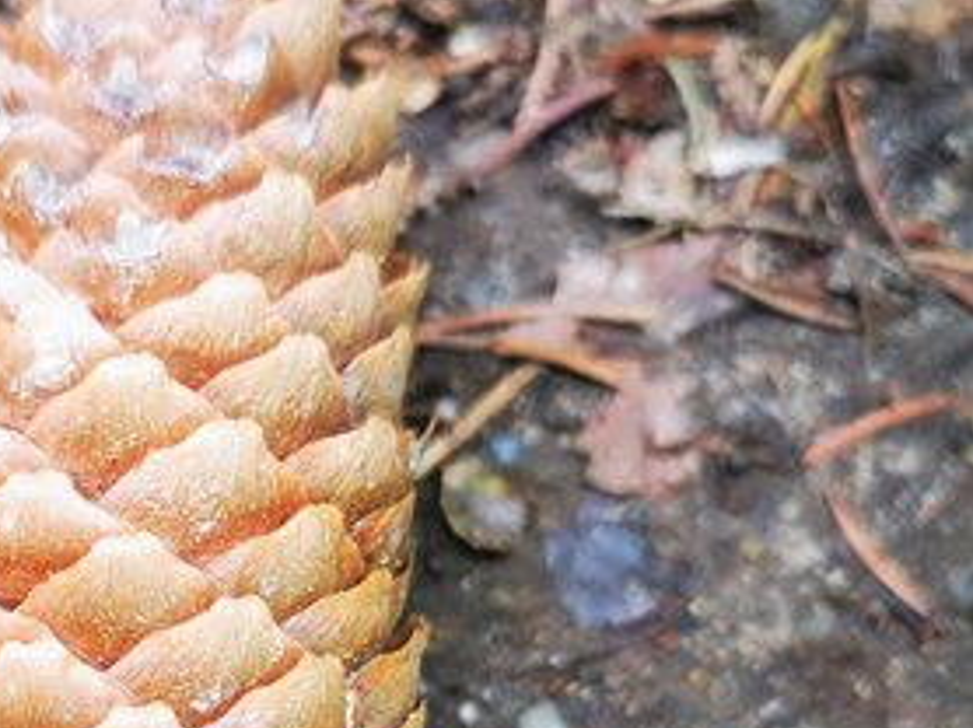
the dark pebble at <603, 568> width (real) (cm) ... 0.8
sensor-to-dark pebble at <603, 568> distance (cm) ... 20.8
